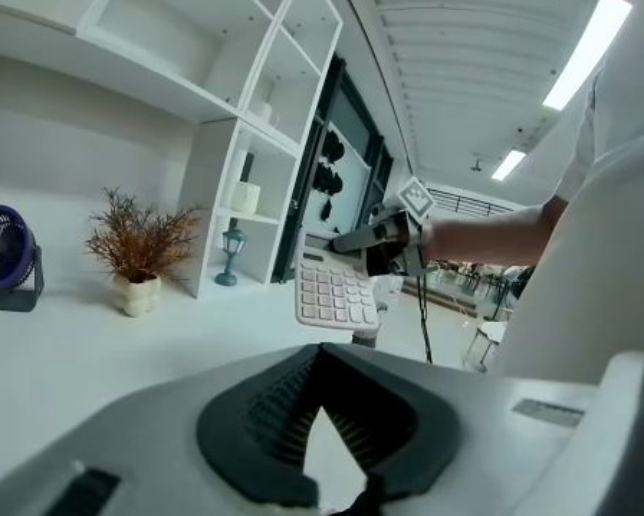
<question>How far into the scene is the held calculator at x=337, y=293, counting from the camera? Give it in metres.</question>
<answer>approx. 0.29 metres</answer>
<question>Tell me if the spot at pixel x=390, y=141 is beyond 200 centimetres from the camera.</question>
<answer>yes</answer>
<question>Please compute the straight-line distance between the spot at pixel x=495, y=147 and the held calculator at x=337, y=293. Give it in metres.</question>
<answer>approx. 4.10 metres</answer>
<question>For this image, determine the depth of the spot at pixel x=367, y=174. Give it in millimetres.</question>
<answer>approx. 3211 millimetres</answer>
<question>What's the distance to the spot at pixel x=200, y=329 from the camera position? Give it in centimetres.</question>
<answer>approx. 43 centimetres</answer>
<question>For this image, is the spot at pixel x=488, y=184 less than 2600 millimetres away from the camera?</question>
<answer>no</answer>
